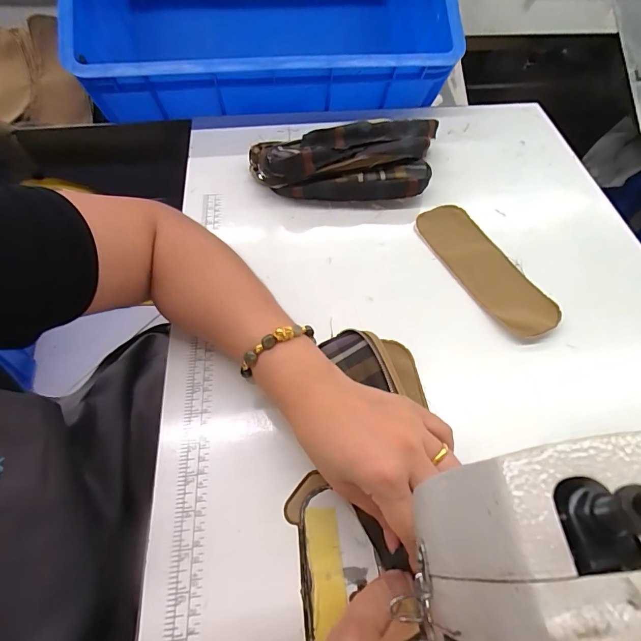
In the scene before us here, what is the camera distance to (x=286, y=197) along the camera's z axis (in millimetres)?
457

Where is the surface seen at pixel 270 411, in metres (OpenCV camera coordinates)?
(-0.043, 0.079, 0.324)

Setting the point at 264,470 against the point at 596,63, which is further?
the point at 596,63

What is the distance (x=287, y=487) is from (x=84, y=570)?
17.9 centimetres

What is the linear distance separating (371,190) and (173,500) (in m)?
0.377

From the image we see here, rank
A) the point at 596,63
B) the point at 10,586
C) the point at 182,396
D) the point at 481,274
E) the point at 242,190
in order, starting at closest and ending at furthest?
1. the point at 10,586
2. the point at 182,396
3. the point at 481,274
4. the point at 242,190
5. the point at 596,63

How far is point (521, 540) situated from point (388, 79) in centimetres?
58.8

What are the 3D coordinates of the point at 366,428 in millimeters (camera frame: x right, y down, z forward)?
(31, 72, 253)

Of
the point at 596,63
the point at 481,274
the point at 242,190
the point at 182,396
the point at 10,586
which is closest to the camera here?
the point at 10,586

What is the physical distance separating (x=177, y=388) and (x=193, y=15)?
0.735m

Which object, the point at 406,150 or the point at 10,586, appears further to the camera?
the point at 406,150

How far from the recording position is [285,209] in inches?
17.96

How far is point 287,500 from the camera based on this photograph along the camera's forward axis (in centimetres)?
29.4

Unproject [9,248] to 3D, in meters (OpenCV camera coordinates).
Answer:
(-0.221, -0.052, 0.268)

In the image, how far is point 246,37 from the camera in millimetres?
745

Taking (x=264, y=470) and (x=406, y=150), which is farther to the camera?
(x=406, y=150)

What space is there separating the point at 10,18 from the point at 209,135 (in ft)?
1.691

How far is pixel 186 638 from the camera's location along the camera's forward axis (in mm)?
248

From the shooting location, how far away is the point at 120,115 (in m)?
0.535

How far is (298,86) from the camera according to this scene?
52.6cm

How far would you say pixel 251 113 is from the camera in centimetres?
55.1

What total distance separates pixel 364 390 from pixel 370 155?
28.8 cm

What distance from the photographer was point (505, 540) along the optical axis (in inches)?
3.85
